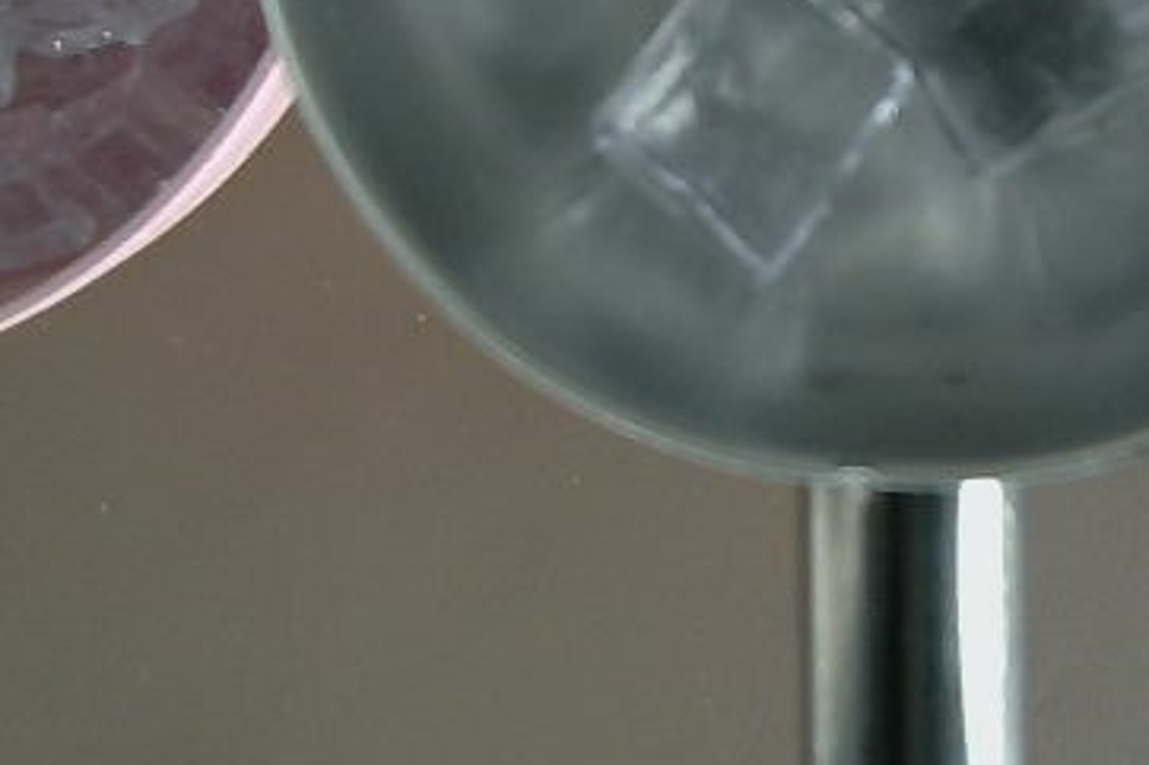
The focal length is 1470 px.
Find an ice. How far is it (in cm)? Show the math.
Position in the image: (750, 106)
Edge pixels: (680, 208), (820, 12)
Size in pixels = √((820 - 680)² + (208 - 12)²) = 241 px
Actual size ≈ 1.8 cm
Distance = focal length × actual size / size in pixels = 1470 × 1.8 / 241 = 11.0 cm
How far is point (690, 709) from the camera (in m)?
0.324
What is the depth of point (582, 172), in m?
0.110
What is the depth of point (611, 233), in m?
0.108
